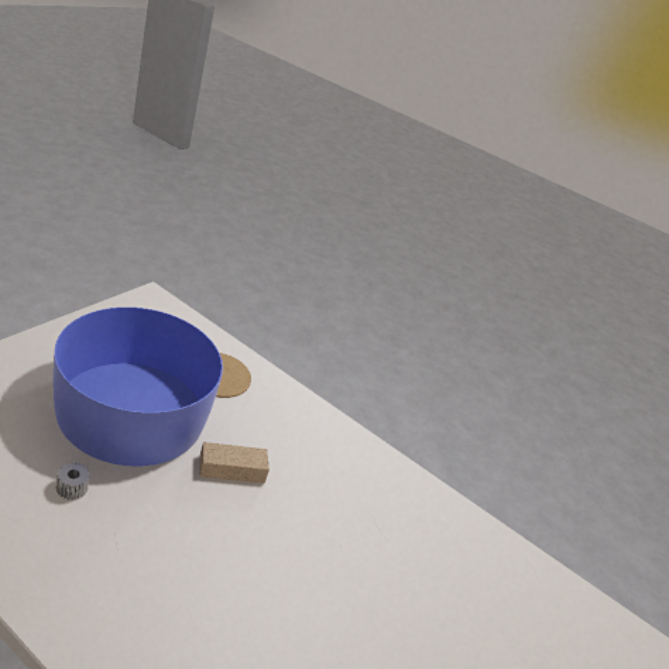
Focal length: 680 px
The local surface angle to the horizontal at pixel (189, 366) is 85°.
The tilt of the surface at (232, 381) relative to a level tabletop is 0°.
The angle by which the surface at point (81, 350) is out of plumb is 5°.
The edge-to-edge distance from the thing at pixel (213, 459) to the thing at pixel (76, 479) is 0.132 m.
